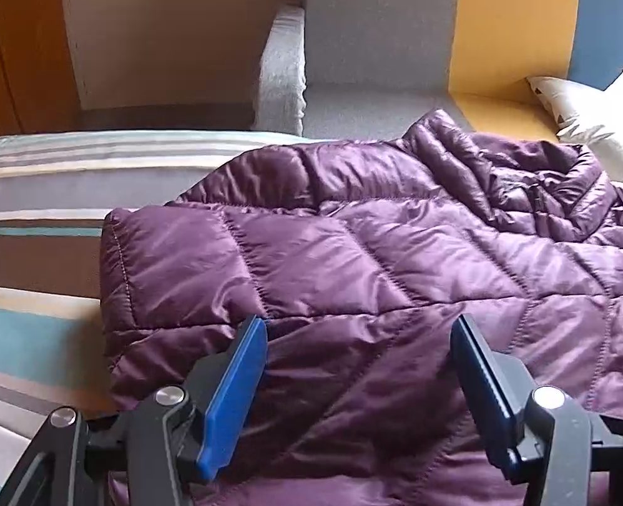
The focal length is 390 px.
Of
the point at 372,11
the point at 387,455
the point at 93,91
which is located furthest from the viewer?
the point at 93,91

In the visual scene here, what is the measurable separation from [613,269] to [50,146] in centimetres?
46.8

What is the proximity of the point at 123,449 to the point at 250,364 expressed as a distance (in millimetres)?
48

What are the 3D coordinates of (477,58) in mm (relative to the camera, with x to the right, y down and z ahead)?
(408, -489, 815)

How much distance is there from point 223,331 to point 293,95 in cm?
42.6

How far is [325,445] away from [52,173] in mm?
314

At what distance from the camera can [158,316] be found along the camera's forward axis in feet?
0.47

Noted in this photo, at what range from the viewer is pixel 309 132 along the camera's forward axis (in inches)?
28.12

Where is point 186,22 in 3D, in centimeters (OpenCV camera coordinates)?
(-43.8, -74.9, 106.6)

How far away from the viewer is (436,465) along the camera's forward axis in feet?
0.38

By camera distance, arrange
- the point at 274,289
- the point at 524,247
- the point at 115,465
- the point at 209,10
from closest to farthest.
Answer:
the point at 115,465 → the point at 274,289 → the point at 524,247 → the point at 209,10

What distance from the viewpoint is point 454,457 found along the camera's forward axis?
115mm

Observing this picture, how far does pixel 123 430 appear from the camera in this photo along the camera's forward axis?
0.08 meters

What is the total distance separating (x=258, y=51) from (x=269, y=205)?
1140 millimetres

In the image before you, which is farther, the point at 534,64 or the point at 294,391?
the point at 534,64

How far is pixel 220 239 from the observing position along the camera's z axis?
16.9 centimetres

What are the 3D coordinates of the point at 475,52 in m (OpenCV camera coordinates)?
(0.401, -0.503, 0.807)

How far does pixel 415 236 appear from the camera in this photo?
0.18m

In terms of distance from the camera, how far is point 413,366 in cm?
12.8

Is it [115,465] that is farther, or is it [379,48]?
[379,48]

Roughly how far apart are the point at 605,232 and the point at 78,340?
0.35 m

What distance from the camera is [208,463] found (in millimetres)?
69
